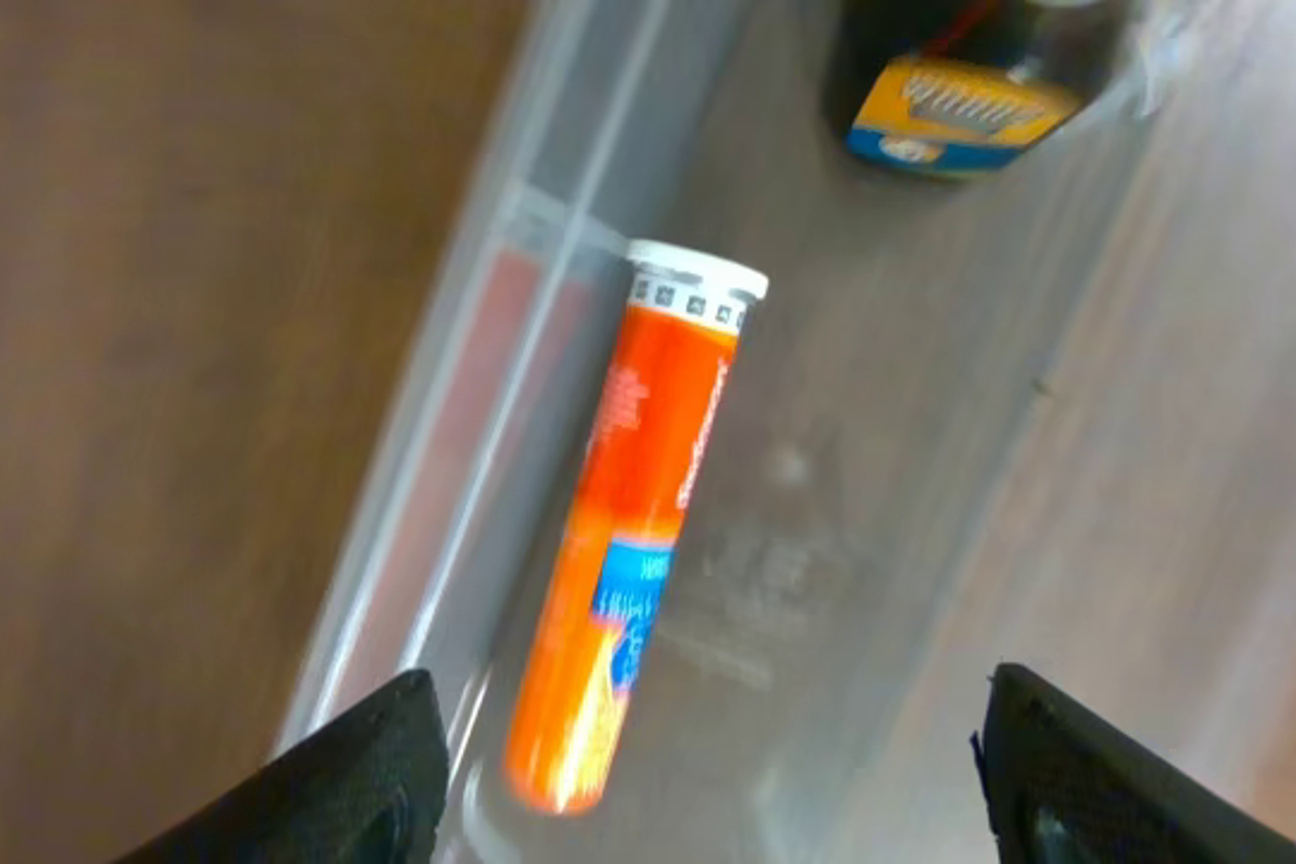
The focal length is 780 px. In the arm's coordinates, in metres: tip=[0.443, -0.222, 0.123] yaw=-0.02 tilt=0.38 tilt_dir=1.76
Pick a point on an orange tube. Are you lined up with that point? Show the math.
Orange tube: pixel (694, 289)
Where the gripper would land: (752, 520)
Gap right in the picture ~ -0.012 m
Gap up in the picture ~ 0.060 m
Picture right, in the arm's axes = (cos(yaw), sin(yaw)) = (cos(-0.02), sin(-0.02)) = (1.000, -0.020)
Picture up, in the arm's axes = (-sin(yaw), cos(yaw)) = (0.020, 1.000)
Move = gap right * picture right + gap up * picture up = -0.012 * (1.000, -0.020) + 0.060 * (0.020, 1.000) = (-0.011, 0.060) m
Target = tip + move = (0.443, -0.222) + (-0.011, 0.060) = (0.432, -0.162) m
Length of the move = sqrt((-0.011)**2 + 0.060**2) = 0.061 m
Lined up (within 0.02 m)? 0.061 >= 0.02, so no
